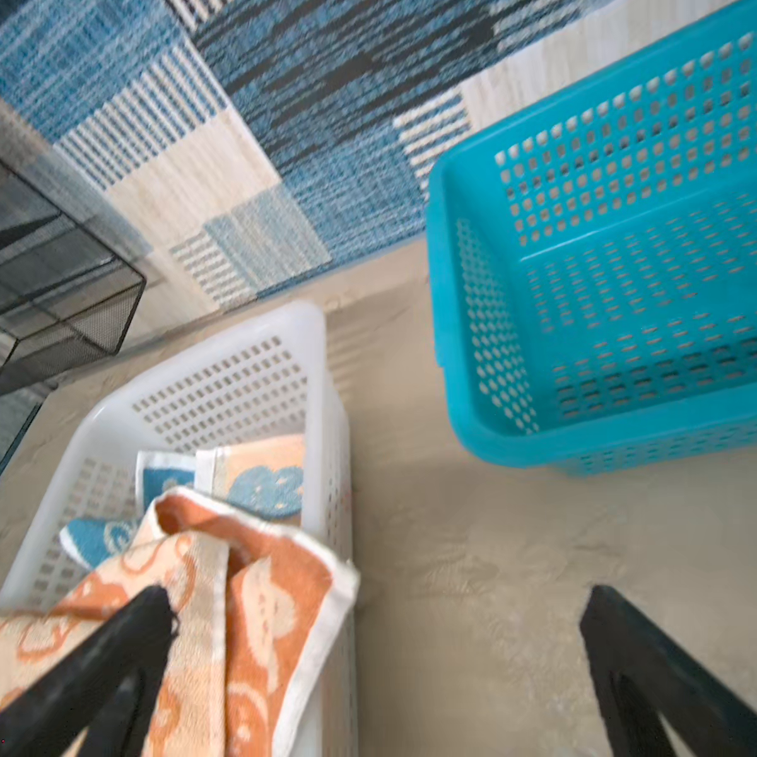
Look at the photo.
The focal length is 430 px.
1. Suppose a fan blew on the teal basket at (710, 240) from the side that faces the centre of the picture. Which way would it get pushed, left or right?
right
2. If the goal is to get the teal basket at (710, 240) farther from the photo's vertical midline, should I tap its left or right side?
left
